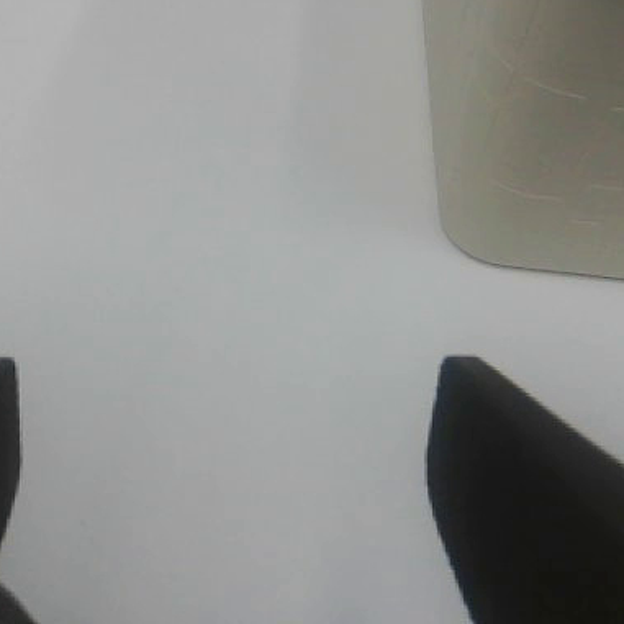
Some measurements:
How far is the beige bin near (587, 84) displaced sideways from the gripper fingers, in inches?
Right 6.1 inches
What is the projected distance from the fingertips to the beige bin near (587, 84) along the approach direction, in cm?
23.0 centimeters
